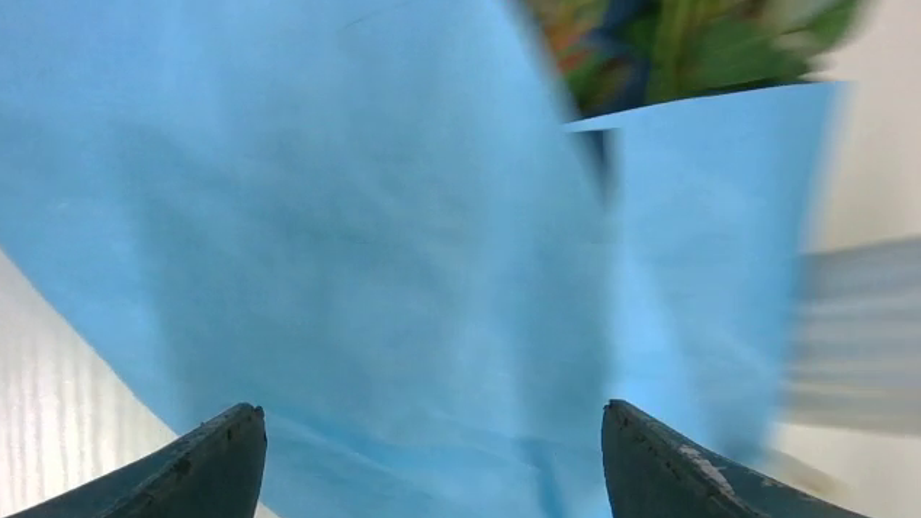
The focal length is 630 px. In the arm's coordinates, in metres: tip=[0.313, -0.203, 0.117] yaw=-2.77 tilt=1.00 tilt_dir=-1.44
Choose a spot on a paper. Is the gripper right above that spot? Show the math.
Paper: at (272, 170)
Where the gripper would land: (367, 409)
Gap right in the picture: about -0.034 m
Gap up in the picture: about 0.068 m
Picture right, in the arm's axes = (cos(yaw), sin(yaw)) = (cos(-2.77), sin(-2.77)) = (-0.932, -0.363)
Picture up, in the arm's axes = (-sin(yaw), cos(yaw)) = (0.363, -0.932)
Move = gap right * picture right + gap up * picture up = -0.034 * (-0.932, -0.363) + 0.068 * (0.363, -0.932) = (0.056, -0.051) m
Goal = tip + move = (0.313, -0.203) + (0.056, -0.051) = (0.369, -0.254) m
Distance to move = sqrt(0.056^2 + (-0.051)^2) = 0.076 m
Lined up (within 0.02 m)? 0.076 >= 0.02, so no
